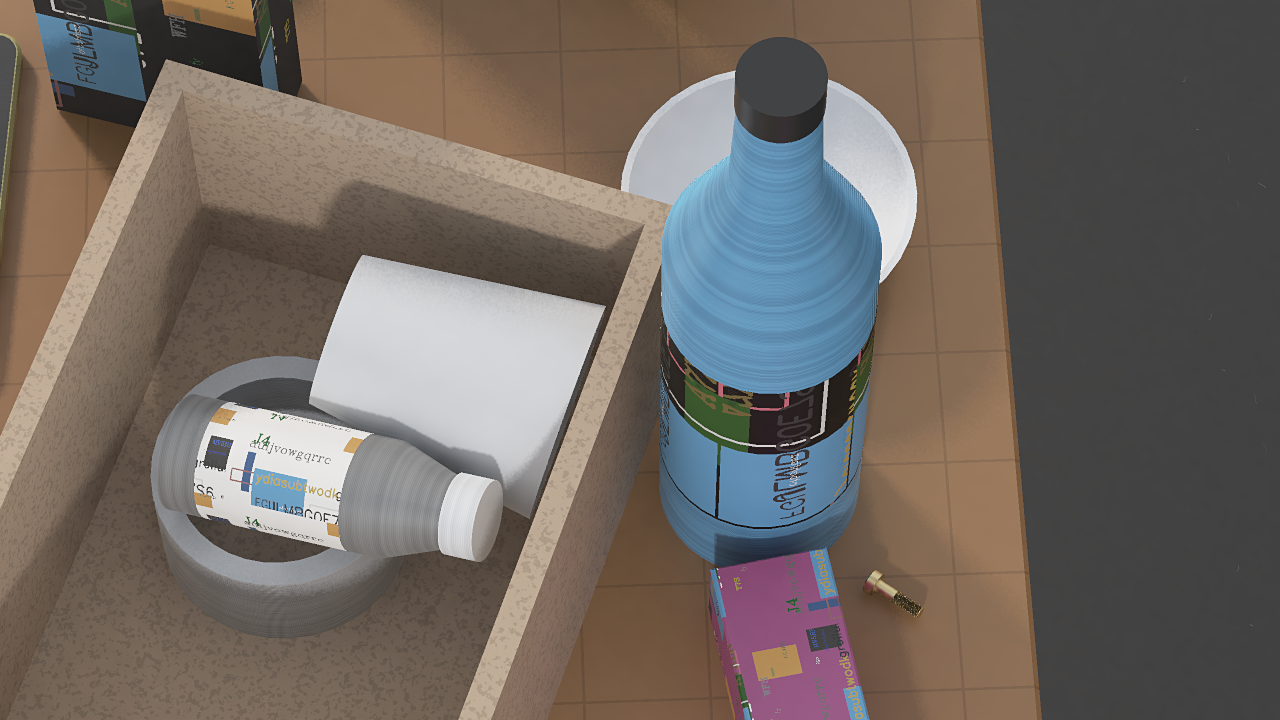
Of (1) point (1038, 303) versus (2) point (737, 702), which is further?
(1) point (1038, 303)

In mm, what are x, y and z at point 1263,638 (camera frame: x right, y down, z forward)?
(368, 164, 2700)

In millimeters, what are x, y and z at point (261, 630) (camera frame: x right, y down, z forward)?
(-141, 101, 1702)

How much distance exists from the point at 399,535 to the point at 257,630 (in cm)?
10.0

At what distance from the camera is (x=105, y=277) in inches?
64.96

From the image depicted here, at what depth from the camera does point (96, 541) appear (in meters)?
1.725

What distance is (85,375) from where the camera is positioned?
5.452 feet

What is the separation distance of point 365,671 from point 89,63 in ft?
0.874

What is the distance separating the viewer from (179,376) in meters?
1.757

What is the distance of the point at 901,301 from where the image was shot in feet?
5.827

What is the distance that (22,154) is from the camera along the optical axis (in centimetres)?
180.6

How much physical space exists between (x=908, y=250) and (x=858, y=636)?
16.6 cm

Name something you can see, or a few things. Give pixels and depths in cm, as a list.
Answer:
- cup (458, 370): 163.7 cm
- bottle (767, 327): 155.2 cm

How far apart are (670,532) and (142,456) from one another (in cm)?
20.3

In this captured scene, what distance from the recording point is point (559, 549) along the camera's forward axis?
5.270 ft

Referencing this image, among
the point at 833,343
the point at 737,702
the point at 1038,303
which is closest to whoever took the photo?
the point at 833,343

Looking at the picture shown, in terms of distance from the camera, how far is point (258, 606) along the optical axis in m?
1.683

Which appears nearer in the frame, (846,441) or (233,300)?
(846,441)
